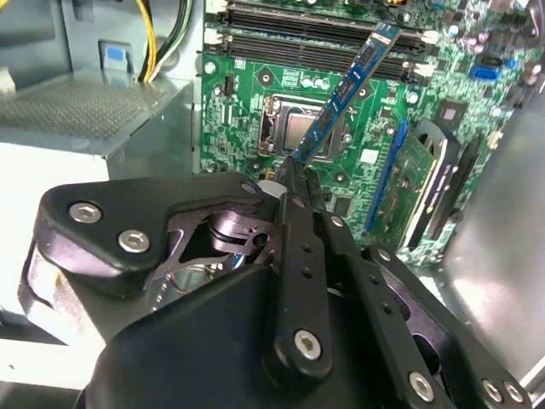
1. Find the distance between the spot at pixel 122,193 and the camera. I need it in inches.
About 3.4 inches.
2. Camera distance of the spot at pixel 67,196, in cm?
7.5 centimeters, roughly.
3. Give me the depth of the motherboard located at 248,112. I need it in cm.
I'd estimate 27.5 centimeters.
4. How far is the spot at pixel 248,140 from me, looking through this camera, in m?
About 0.287 meters.
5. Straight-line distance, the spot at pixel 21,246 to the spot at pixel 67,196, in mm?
Around 129 millimeters, point to point.
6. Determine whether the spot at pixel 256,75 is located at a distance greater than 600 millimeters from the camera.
No
